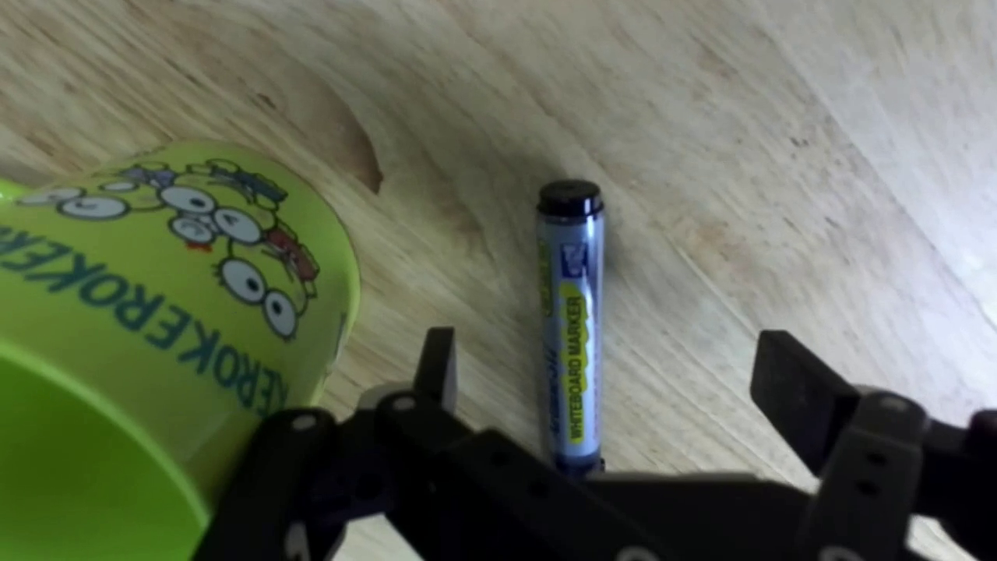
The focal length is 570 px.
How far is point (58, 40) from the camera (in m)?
0.150
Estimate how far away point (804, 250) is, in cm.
16.9
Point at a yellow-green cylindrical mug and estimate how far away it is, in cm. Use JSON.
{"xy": [181, 277], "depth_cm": 10.7}
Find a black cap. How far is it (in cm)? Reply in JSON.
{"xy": [569, 195], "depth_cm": 14.9}
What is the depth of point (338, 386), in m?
0.200
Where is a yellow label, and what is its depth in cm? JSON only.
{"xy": [572, 298], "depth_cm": 15.9}
